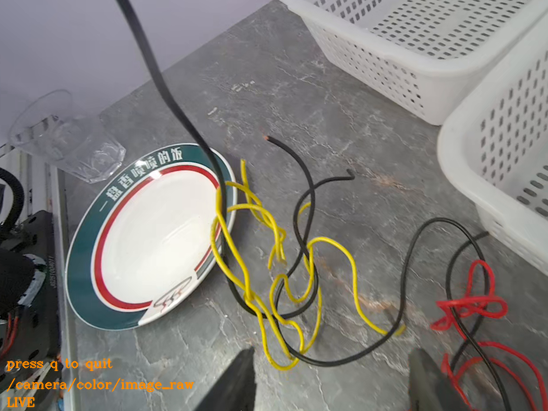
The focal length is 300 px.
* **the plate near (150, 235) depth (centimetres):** 37
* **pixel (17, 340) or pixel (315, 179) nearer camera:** pixel (315, 179)
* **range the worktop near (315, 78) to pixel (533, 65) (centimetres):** 26
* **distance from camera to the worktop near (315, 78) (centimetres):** 39
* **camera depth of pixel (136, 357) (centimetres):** 31
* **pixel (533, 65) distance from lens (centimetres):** 17
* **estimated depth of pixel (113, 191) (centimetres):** 41
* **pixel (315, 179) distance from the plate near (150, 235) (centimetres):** 20
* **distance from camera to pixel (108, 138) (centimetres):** 45
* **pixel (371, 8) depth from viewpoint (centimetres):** 39
